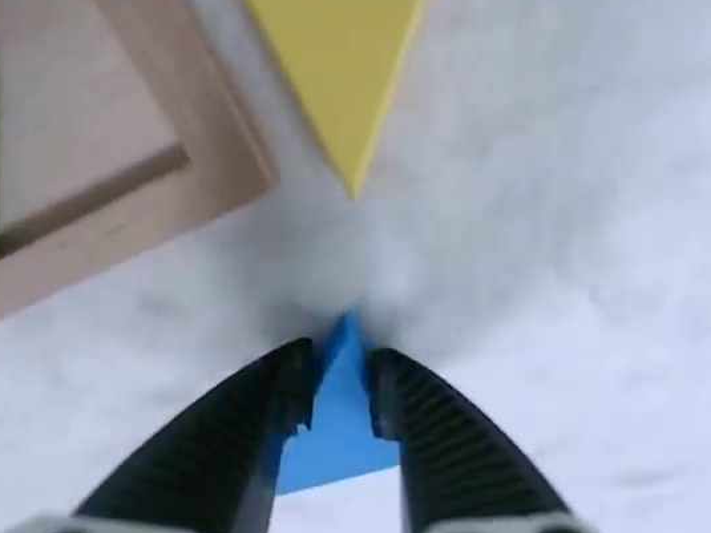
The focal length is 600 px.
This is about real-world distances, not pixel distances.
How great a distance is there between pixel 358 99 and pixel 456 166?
0.023 metres

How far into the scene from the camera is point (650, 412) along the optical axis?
0.124 m

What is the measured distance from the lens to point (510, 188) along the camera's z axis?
0.342ft

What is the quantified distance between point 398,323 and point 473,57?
5.0 centimetres

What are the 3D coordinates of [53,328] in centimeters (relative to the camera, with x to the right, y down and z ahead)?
(-6.0, 1.2, 11.9)

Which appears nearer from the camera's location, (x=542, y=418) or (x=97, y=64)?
(x=97, y=64)

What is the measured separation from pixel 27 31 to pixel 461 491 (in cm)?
9.5

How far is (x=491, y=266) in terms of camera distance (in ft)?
0.364

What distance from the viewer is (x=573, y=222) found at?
0.107 metres

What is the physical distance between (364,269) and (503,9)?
49 mm

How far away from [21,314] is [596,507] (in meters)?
0.129

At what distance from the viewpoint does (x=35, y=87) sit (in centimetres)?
9.7

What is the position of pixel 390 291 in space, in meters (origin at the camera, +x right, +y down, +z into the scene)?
(0.007, 0.005, 0.114)

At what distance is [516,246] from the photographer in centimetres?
10.9

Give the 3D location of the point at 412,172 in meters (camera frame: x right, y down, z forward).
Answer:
(0.010, -0.016, 0.104)

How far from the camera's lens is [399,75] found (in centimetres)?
8.8

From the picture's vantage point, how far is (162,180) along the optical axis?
9.7cm

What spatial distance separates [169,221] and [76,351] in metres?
0.041

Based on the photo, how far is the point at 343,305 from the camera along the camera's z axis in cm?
11.5

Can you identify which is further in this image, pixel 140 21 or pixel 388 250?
pixel 388 250
